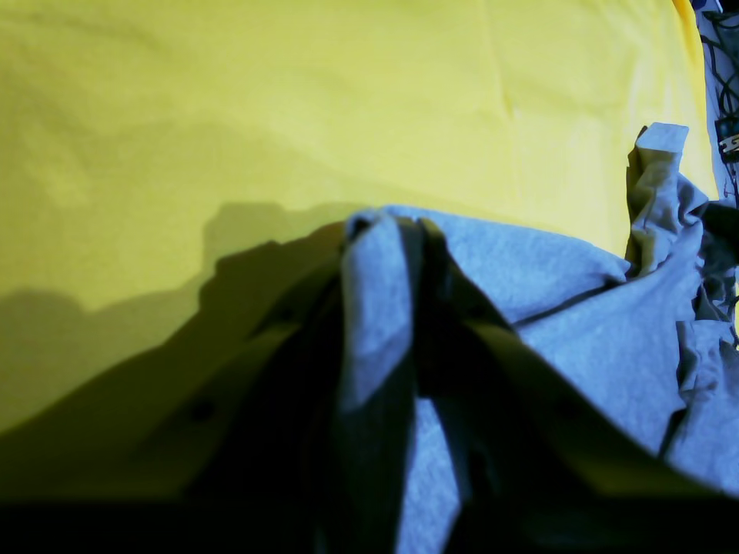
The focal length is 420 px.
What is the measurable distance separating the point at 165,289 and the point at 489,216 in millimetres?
149

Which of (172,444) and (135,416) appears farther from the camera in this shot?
(135,416)

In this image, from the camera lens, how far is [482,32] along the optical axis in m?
0.222

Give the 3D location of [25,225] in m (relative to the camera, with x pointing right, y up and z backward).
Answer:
(-0.078, 0.012, -0.097)

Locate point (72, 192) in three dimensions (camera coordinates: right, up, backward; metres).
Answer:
(-0.072, 0.020, -0.103)

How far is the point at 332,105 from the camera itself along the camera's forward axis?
0.503 ft

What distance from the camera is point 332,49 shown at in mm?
156

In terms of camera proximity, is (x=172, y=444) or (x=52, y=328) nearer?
(x=172, y=444)

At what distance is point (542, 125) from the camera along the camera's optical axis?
0.253 meters

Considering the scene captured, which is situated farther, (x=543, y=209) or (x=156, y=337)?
(x=543, y=209)

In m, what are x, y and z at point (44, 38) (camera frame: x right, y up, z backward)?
(-0.078, 0.058, -0.103)

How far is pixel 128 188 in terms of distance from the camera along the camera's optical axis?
0.110 metres

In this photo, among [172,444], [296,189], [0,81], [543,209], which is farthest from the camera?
[543,209]

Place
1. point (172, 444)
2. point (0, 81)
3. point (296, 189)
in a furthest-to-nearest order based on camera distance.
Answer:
point (296, 189), point (0, 81), point (172, 444)

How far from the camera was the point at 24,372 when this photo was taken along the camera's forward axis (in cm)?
9.3

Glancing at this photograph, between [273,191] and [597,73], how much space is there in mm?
303

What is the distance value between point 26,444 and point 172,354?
34 mm

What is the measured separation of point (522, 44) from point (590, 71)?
0.096 meters

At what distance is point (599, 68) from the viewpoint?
1.048 ft

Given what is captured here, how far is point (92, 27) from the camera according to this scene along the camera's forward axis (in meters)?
0.108

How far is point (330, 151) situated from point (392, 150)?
1.20 inches

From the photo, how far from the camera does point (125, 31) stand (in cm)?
11.3

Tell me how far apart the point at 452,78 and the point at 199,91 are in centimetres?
12.3
